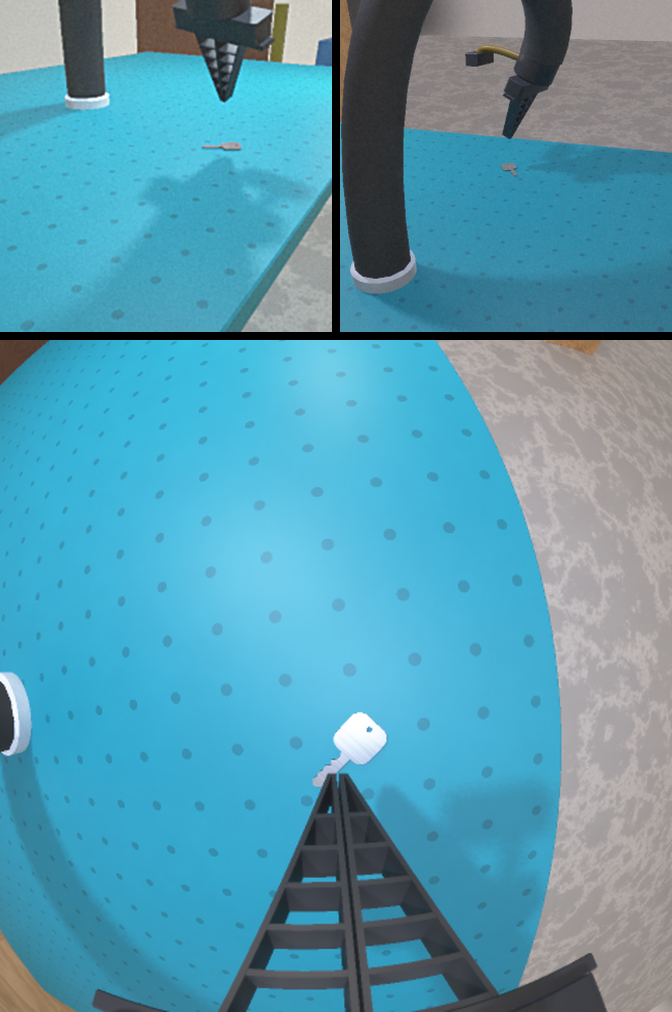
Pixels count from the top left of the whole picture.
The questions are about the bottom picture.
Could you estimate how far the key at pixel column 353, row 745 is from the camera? 19.8 centimeters.
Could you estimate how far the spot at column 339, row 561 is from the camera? 19.7 centimeters.
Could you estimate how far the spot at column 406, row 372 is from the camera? 18.5 centimeters.
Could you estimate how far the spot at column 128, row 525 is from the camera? 20.7 centimeters.
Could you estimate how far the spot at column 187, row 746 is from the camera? 20.9 centimeters.
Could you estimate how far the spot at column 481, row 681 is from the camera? 19.4 centimeters.
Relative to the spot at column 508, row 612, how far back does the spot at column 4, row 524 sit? 3.0 centimeters.
